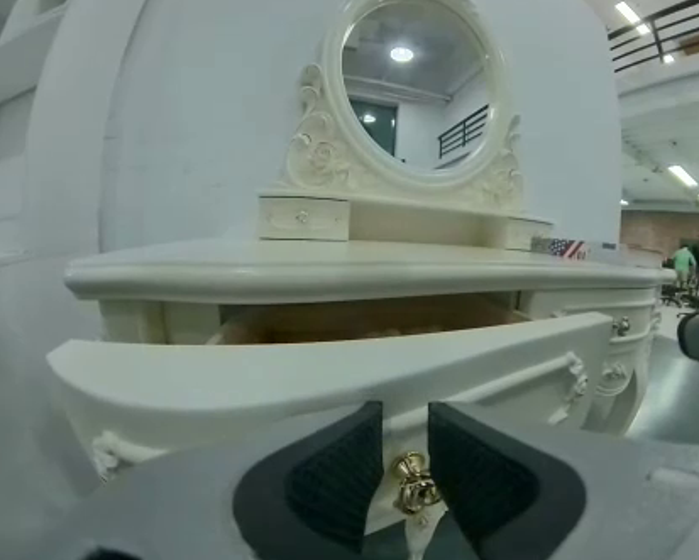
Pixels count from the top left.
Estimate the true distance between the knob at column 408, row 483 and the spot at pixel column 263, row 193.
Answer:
about 48.1cm
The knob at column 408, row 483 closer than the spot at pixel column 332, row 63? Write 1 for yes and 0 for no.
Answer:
1
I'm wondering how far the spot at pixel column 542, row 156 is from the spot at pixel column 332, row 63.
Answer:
about 69.8cm
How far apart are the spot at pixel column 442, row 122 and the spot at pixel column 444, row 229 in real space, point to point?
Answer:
about 33.2cm
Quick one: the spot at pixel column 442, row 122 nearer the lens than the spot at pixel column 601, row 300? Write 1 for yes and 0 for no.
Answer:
0
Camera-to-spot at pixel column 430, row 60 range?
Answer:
about 58.2cm
